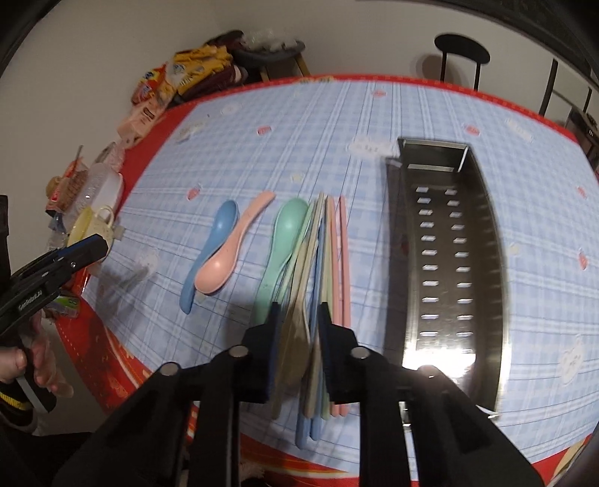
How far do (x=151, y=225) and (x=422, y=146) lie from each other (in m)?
0.427

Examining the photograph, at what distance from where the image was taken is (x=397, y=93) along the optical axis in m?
0.329

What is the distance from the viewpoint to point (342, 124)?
1.046 feet

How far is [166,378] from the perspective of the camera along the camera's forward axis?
0.060 meters

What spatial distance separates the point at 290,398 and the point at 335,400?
14.8cm

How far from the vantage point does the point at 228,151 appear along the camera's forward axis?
0.363m

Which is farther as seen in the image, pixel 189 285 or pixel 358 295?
pixel 189 285

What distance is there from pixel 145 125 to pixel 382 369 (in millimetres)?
880

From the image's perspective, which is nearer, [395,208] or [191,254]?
[395,208]

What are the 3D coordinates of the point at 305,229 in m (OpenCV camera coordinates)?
(0.008, -0.021, 0.244)

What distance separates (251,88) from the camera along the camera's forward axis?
1.567 ft

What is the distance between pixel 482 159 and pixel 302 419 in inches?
15.23

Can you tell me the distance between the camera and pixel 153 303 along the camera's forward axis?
0.886 ft

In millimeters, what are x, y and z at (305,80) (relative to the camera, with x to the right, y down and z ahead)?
(17, -384, 424)

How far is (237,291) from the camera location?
24.5cm

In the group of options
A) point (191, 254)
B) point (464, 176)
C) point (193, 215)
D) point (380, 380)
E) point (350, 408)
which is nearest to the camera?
point (380, 380)

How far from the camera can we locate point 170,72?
63.6cm

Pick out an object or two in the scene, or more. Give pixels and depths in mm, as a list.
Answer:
- green spoon (282,239): 244 mm
